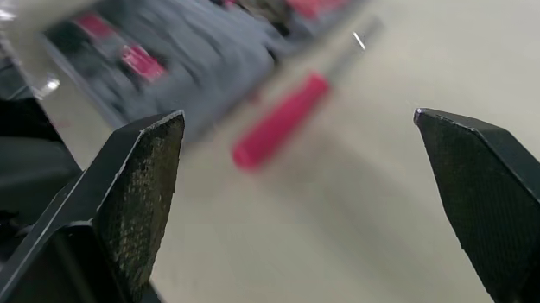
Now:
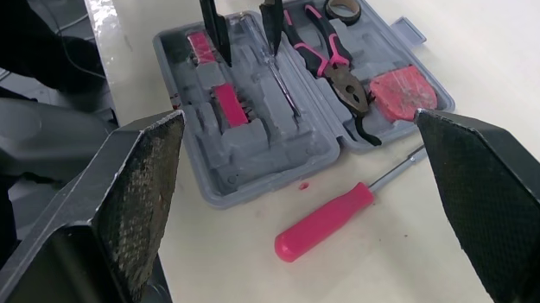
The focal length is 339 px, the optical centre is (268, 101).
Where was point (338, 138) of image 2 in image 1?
[267, 49]
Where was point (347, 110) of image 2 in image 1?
[267, 23]
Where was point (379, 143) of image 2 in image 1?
[311, 36]
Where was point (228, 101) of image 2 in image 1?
[138, 59]
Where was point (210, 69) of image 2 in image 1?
[110, 41]
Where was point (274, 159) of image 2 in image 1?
[206, 94]
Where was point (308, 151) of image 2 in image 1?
[240, 72]
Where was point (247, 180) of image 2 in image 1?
hidden
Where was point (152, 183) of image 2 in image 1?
on the gripper
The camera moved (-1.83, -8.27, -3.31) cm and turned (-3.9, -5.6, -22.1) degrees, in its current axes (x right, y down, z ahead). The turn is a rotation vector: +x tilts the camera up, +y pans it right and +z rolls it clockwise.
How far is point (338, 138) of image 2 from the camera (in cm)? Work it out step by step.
In image 1: (267, 49)
Lens distortion: small
With the camera's turn undone = (267, 49) rotated by (3.9, 5.6, 22.1) degrees = (324, 35)
Disparity in y = 35 - 138 = -103 px
Pixels from centre = 35 - 101 = -66 px
Depth = (focal length * move down - pixels from centre * move ahead) / disparity = (339 * (-8.27) - (-66) * (-3.31)) / (-103) = (-2803.53 - 218.46) / (-103) = -3021.99 / (-103) = 29.3 cm
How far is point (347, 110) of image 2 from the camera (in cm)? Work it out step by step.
In image 1: (267, 23)
Lens distortion: small
With the camera's turn undone = (267, 23) rotated by (3.9, 5.6, 22.1) degrees = (334, 10)
Disparity in y = 10 - 110 = -100 px
Pixels from centre = 10 - 101 = -91 px
Depth = (focal length * move down - pixels from centre * move ahead) / disparity = (339 * (-8.27) - (-91) * (-3.31)) / (-100) = (-2803.53 - 301.21) / (-100) = -3104.74 / (-100) = 31.0 cm
